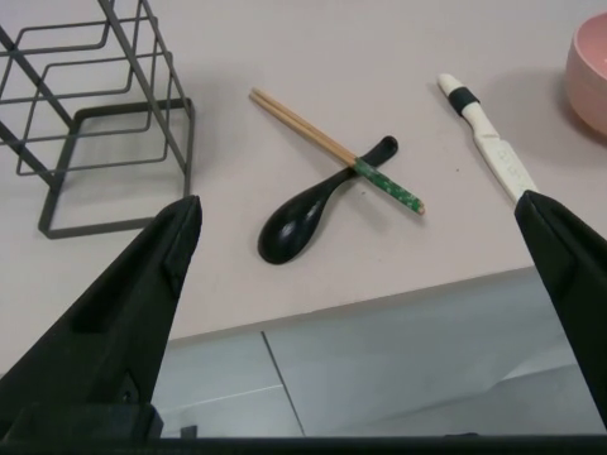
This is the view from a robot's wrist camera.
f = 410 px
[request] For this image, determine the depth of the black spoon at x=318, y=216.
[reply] approximately 31.0 cm
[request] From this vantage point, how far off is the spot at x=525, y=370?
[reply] approximately 85.1 cm
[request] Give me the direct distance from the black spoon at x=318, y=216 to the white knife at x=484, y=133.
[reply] approximately 18.5 cm
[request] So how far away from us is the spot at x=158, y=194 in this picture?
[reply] approximately 36.3 cm
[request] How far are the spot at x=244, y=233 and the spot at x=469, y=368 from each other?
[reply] approximately 44.2 cm
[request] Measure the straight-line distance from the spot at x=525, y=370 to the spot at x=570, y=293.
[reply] approximately 90.9 cm
